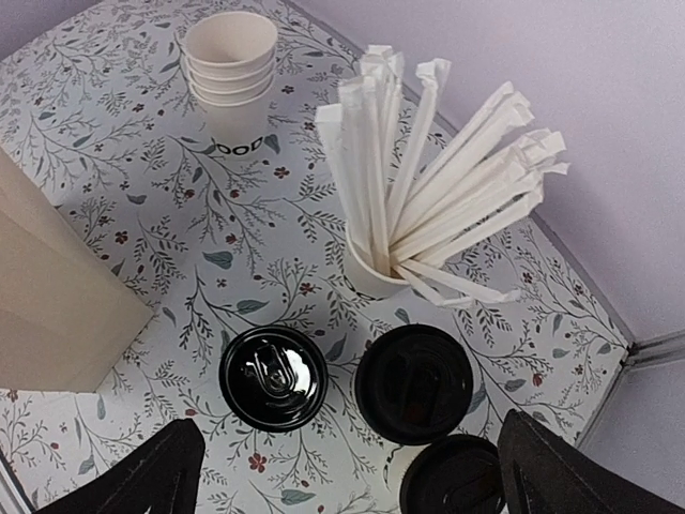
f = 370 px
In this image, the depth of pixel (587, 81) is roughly 0.310 m.
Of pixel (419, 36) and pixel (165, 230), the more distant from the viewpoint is pixel (419, 36).
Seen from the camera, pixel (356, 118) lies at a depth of 0.212 m.
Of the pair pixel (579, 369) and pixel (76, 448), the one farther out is pixel (579, 369).
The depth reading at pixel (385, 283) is 0.275 m.
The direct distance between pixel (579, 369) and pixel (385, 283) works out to 0.319 m.
